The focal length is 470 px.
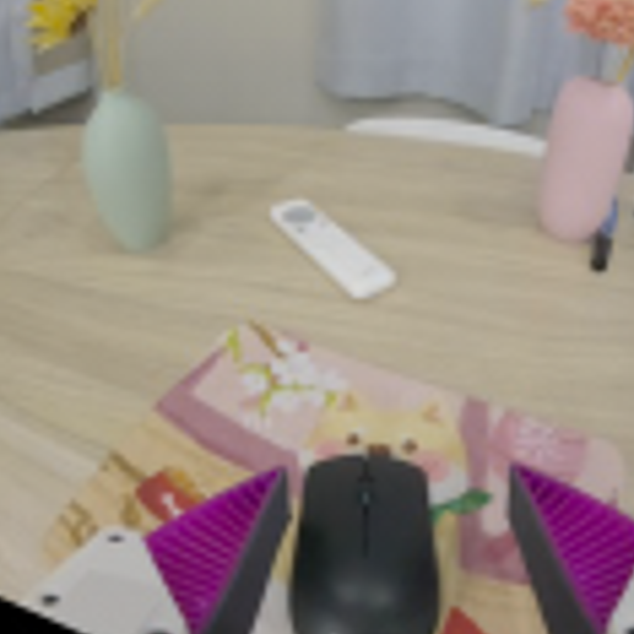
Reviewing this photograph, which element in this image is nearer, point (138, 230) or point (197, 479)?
point (197, 479)

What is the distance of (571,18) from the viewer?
0.821 ft

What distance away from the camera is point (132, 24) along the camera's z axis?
0.940 meters

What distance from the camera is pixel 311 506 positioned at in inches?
7.63

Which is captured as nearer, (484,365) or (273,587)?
(273,587)

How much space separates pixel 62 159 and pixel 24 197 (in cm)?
11.8

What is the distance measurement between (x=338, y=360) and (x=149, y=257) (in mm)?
200

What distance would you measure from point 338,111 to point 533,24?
0.466m

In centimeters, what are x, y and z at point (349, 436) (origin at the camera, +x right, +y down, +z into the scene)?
(1.6, 6.4, 24.8)

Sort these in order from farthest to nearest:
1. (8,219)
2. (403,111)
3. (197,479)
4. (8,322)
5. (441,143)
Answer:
(403,111)
(441,143)
(8,219)
(8,322)
(197,479)

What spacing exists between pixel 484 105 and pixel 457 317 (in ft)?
2.263

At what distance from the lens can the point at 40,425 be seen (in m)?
0.256

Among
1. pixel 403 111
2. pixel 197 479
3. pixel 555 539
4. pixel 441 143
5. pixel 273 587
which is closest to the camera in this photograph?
pixel 555 539

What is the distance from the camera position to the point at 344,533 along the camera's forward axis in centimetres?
17.3

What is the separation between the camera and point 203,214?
0.438m

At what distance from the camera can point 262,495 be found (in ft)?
0.468

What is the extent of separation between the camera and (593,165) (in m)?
0.321

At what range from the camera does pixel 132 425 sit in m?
0.259

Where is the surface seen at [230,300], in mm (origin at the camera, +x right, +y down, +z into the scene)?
(-63, -11, 340)

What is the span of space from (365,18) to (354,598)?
92.4cm

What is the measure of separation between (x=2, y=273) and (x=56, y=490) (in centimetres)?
26.4

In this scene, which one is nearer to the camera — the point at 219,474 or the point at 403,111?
the point at 219,474

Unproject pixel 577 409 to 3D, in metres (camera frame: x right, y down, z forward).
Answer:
(0.152, 0.057, 0.249)
